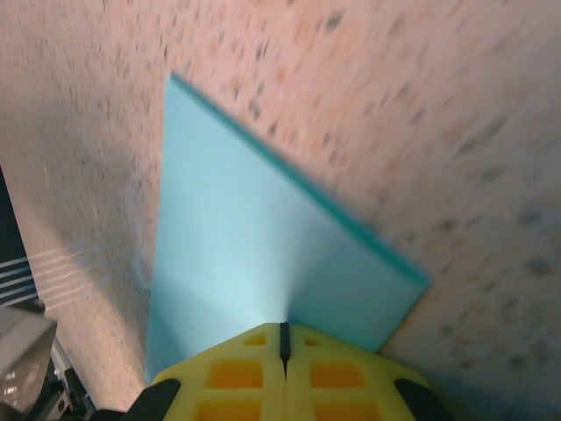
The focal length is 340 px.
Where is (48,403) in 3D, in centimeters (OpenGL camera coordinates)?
(-11.8, -9.6, -17.2)

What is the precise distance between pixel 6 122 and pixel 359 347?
460mm

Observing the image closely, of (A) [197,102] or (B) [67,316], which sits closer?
(A) [197,102]

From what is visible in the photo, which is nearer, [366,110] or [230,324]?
[366,110]

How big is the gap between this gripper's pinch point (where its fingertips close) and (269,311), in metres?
0.01

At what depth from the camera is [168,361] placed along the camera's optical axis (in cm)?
17.6

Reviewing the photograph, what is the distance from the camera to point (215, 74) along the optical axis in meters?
0.09

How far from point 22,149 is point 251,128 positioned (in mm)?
371

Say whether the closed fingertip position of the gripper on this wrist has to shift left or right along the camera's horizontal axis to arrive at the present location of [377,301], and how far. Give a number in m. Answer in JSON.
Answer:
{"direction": "right", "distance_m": 0.018}

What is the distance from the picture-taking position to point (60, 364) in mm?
532

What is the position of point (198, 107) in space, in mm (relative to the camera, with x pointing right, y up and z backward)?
(-24, 31, -100)

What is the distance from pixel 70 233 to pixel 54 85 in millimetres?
122

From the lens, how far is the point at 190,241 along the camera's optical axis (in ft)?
0.41

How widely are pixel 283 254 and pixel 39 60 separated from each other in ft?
0.75

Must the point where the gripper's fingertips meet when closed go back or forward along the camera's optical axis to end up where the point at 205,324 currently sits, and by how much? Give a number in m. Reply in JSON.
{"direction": "forward", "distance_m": 0.040}

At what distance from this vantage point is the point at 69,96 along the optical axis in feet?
0.62

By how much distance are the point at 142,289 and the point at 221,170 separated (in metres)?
0.11

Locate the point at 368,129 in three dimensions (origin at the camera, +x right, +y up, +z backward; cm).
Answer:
(1.6, 1.6, -6.3)

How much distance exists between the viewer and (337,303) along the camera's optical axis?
0.259 feet

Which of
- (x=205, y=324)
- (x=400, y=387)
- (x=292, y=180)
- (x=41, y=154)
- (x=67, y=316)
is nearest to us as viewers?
(x=400, y=387)

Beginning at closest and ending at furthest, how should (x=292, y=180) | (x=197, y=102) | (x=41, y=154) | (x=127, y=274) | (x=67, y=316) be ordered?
(x=292, y=180) → (x=197, y=102) → (x=127, y=274) → (x=41, y=154) → (x=67, y=316)

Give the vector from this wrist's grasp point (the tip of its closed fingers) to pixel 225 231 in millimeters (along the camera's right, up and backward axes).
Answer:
(-19, 29, -12)

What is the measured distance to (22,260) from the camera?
582mm

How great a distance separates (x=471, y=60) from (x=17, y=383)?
0.17m

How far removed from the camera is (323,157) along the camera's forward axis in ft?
0.24

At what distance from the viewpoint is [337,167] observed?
70mm

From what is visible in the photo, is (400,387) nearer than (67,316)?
Yes
